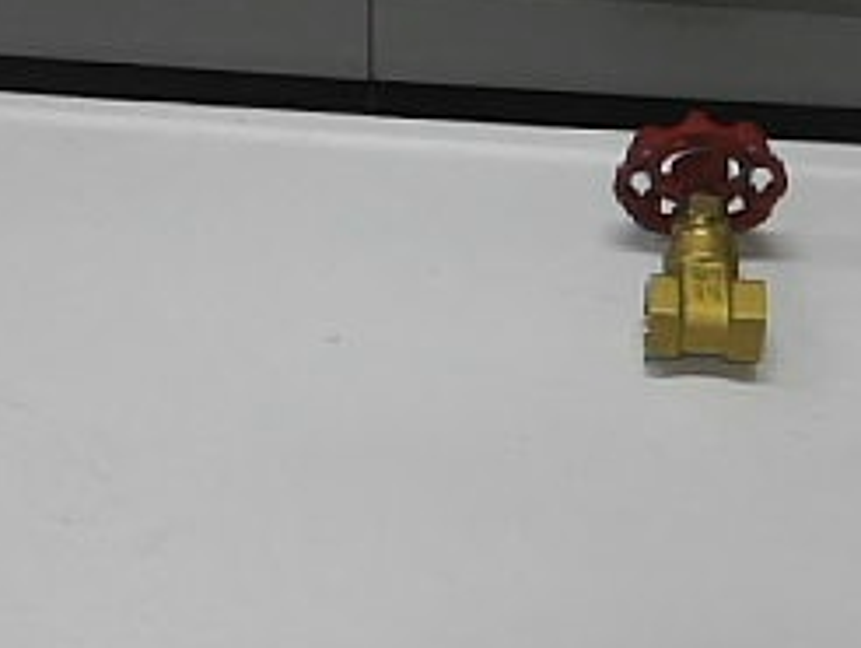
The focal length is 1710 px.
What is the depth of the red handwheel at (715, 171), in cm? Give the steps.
Real size ≈ 5.0 cm
Opposite edges: (617, 176), (781, 168)
Apparent size = sqrt((781 - 617)^2 + (176 - 168)^2) = 164 px
Distance = focal length * real size / apparent size = 1710 * 5.0 / 164 = 52.1 cm
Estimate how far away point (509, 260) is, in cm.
52.7
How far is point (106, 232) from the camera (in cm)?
52.3
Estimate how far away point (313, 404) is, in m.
0.475
